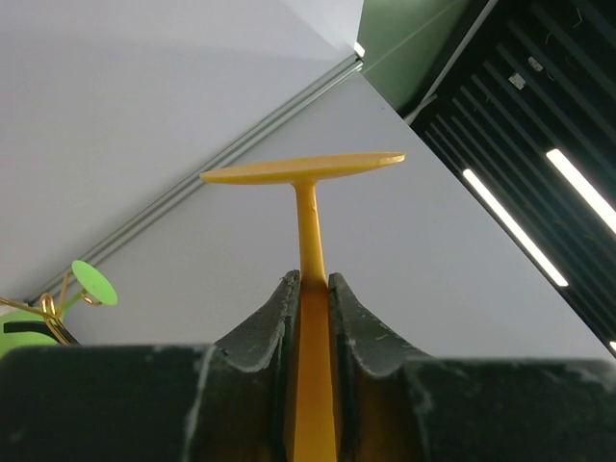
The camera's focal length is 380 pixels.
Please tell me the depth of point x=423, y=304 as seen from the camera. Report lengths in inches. 33.1 in.
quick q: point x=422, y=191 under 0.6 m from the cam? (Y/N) N.
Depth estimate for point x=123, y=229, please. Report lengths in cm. 86.0 cm.
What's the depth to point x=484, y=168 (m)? 2.539 m.
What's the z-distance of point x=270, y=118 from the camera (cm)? 90.1 cm.
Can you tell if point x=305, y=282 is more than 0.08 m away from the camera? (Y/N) Y.
